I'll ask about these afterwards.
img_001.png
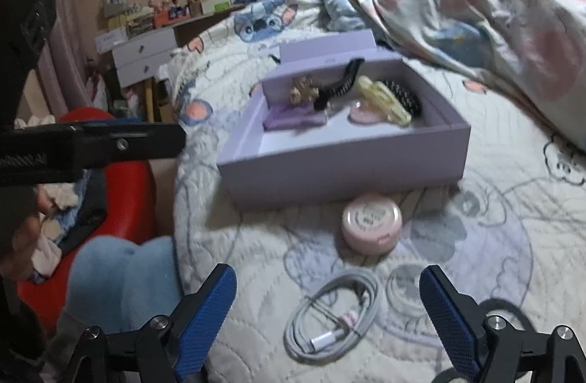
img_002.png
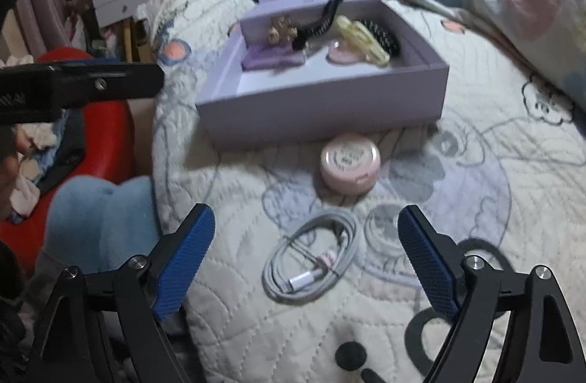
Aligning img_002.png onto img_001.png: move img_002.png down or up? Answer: down
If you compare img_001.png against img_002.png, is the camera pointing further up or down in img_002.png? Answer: down
